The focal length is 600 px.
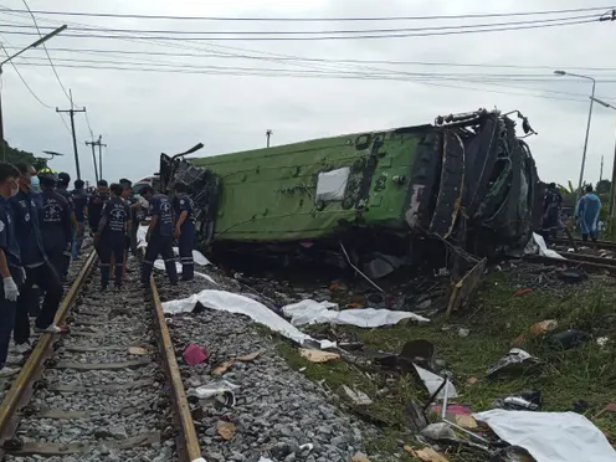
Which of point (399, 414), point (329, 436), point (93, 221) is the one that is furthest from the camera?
point (93, 221)

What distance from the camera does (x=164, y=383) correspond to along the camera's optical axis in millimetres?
4640

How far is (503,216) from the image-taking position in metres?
9.50

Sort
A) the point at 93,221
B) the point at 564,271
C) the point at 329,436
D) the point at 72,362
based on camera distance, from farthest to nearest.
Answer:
the point at 93,221 → the point at 564,271 → the point at 72,362 → the point at 329,436

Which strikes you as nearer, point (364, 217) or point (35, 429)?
point (35, 429)

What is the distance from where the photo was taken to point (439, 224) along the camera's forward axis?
9.14 m

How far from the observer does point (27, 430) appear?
374 cm

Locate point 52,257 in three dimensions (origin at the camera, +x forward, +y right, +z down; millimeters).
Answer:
(7674, -3293, 344)

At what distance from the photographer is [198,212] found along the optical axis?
13103mm

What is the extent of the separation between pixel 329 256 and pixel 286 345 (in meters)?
5.23

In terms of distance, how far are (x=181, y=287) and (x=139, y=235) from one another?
7.79 meters

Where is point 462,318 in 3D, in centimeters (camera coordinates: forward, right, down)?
(823, 209, 118)

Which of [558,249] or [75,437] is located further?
[558,249]

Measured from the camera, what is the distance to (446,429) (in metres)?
4.02

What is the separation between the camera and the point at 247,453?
11.1 feet

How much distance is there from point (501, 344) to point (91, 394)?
456 centimetres

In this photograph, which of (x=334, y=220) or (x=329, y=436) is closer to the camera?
(x=329, y=436)

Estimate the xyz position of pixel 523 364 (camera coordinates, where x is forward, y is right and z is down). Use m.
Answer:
(5.91, 2.08, 1.29)

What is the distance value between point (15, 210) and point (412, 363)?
3.89m

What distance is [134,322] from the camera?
7011 millimetres

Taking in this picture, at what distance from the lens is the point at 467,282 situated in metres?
8.21

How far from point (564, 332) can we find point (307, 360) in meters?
2.90

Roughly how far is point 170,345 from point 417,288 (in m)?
5.37
